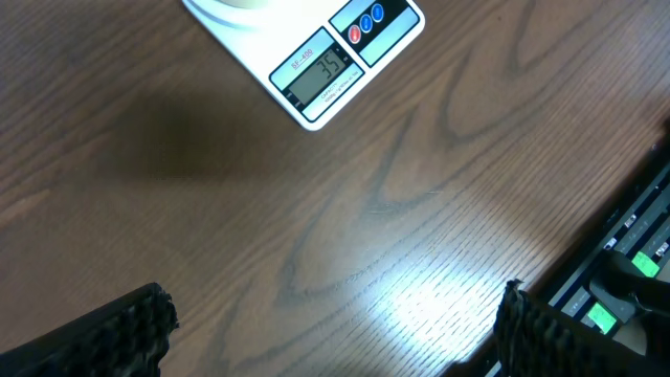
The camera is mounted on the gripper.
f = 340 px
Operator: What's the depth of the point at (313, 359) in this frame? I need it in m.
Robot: 0.303 metres
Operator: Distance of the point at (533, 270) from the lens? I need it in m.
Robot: 0.321 metres
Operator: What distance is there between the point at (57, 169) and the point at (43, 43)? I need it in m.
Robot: 0.113 metres
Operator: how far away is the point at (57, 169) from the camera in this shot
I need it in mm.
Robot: 296 millimetres
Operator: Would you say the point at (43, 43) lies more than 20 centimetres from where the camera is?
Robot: Yes
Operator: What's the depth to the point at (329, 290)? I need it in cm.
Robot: 30.7 centimetres
